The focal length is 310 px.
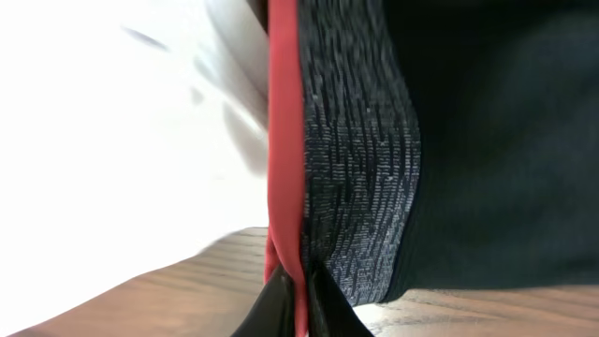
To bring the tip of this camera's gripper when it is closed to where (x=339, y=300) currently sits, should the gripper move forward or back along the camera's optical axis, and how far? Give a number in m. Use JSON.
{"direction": "back", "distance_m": 0.029}

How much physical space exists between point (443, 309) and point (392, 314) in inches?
1.32

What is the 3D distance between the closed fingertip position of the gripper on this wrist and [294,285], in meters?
0.017

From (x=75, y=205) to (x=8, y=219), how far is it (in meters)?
0.050

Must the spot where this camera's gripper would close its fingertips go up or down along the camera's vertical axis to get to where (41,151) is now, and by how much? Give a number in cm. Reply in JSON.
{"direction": "up", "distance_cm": 4.4}

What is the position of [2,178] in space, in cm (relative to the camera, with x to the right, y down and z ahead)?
(-18.4, 0.6, 18.5)

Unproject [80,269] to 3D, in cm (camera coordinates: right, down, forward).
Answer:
(-15.2, 6.9, 20.7)

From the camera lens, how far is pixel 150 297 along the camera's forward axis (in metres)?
0.213

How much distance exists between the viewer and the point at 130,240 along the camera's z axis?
0.195m

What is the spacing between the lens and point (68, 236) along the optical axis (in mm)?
197

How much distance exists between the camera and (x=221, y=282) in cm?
20.5

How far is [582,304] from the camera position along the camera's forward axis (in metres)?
0.194

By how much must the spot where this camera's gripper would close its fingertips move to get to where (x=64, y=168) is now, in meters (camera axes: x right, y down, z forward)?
(-0.141, -0.033, 0.085)

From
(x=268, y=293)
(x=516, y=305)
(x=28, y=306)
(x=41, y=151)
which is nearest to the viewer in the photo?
(x=268, y=293)

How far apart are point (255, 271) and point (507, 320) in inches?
6.78

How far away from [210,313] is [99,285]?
7.9cm

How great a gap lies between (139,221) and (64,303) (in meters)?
0.101

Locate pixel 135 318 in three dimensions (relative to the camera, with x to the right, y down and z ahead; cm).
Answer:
(-12.2, 11.0, 22.1)

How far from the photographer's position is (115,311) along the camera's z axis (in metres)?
0.219

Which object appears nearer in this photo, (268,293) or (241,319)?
(268,293)

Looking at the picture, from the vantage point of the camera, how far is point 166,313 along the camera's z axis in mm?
217

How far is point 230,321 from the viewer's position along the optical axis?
0.216 metres

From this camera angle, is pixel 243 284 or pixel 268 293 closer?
pixel 268 293

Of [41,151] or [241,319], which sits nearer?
[41,151]

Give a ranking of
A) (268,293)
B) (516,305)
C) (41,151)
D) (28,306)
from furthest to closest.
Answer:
(28,306) > (516,305) > (41,151) > (268,293)

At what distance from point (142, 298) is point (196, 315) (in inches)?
1.56

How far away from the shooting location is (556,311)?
0.646 feet
